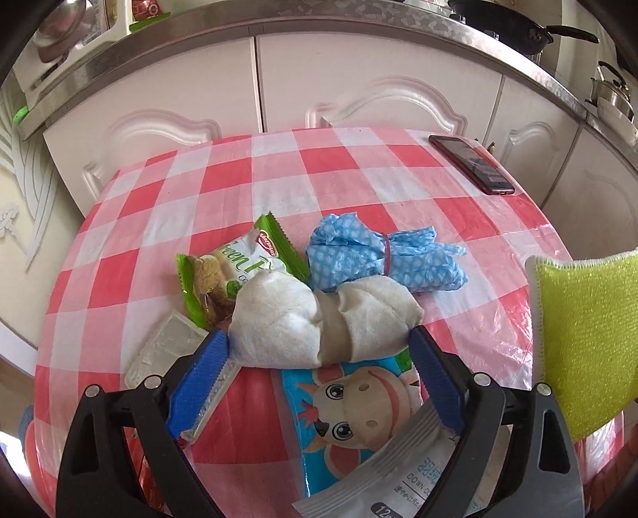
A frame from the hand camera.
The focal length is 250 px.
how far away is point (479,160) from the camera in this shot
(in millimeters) Approximately 267 millimeters.
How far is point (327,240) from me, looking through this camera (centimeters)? 14.2 centimeters or so.
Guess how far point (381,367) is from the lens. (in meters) It's roughly 0.113 meters from the lens.
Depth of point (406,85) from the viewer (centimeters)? 27.7 centimeters, roughly.
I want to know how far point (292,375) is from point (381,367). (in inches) Straight line: 1.7 inches.
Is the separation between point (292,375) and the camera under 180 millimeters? Yes
